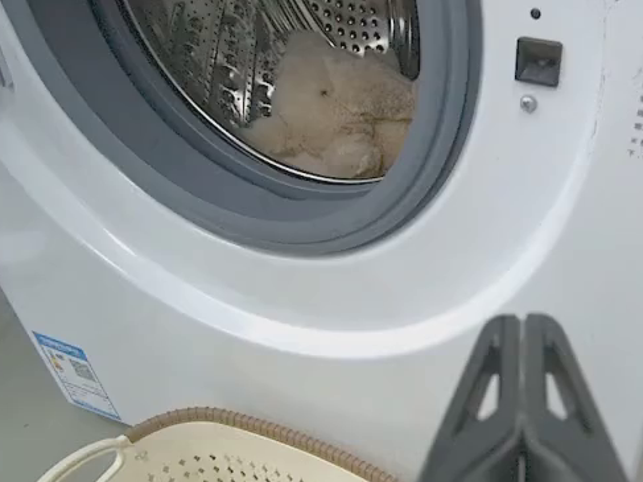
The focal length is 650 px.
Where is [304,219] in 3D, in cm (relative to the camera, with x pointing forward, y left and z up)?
(49.0, 1.0, 1.5)

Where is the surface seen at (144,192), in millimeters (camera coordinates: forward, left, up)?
(574, 130, 35)

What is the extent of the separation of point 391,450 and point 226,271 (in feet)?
0.647

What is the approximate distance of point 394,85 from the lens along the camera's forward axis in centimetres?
64.5

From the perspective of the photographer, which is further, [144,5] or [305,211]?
[144,5]

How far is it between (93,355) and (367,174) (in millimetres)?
328

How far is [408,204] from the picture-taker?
0.426 metres

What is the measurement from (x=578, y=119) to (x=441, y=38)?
83 mm

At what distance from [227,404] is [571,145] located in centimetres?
42.1

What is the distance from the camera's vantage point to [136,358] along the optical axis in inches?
26.70

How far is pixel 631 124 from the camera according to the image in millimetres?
303

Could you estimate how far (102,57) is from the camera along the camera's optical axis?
1.891 ft

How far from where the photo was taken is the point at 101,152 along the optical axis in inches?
22.53

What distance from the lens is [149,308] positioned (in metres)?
0.618

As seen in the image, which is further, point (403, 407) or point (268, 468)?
point (268, 468)

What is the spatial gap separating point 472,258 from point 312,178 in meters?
0.197

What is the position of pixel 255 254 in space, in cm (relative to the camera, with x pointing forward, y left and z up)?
(53.5, 4.8, -1.1)

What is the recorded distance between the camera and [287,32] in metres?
0.758

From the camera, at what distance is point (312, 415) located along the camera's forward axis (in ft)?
1.871

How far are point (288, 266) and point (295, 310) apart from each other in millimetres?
41
